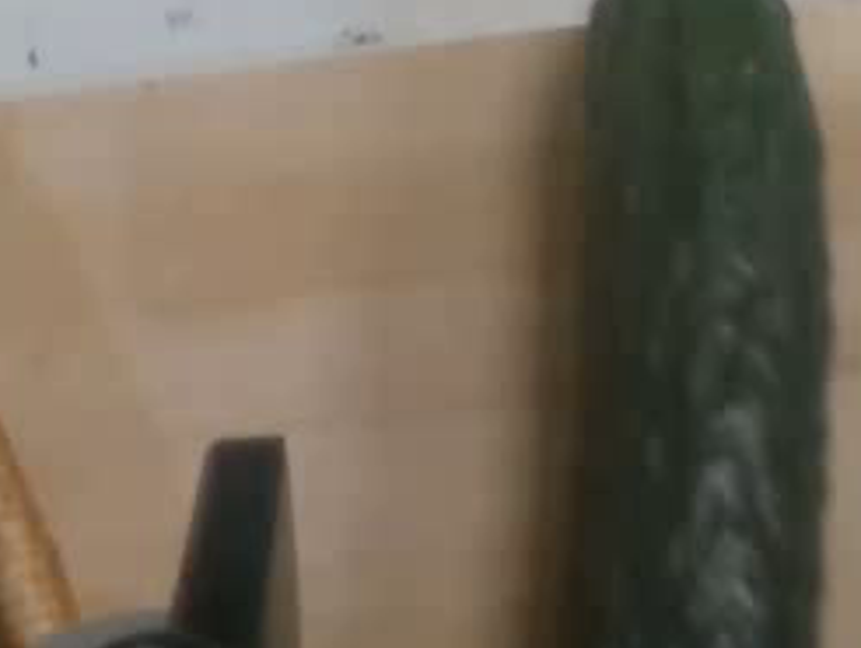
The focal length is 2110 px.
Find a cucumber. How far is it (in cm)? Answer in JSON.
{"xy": [698, 513], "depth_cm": 29.6}
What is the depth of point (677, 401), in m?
0.305
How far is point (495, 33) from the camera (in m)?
0.399
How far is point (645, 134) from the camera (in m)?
0.331
